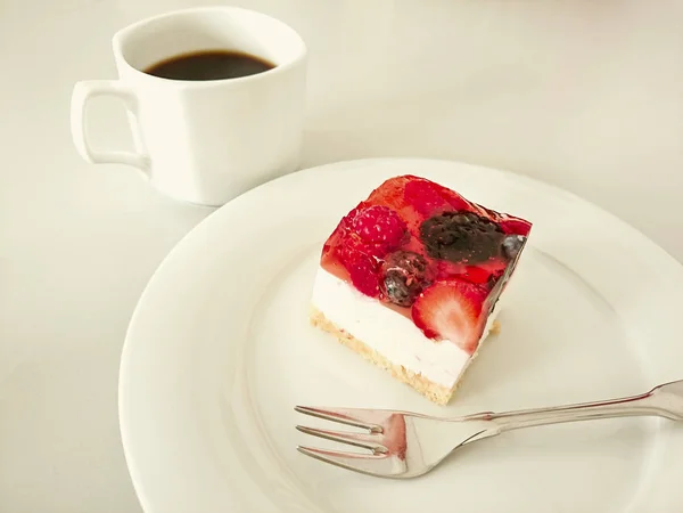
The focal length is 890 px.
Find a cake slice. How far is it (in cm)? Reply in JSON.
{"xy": [416, 281], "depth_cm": 29.4}
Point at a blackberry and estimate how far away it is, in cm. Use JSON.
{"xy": [461, 237], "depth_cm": 30.3}
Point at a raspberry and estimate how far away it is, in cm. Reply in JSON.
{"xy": [379, 227], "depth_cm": 30.3}
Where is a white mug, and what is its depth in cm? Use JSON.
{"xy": [205, 112], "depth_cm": 32.5}
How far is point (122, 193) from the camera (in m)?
0.376
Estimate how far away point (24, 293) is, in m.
0.327
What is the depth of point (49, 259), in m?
0.341
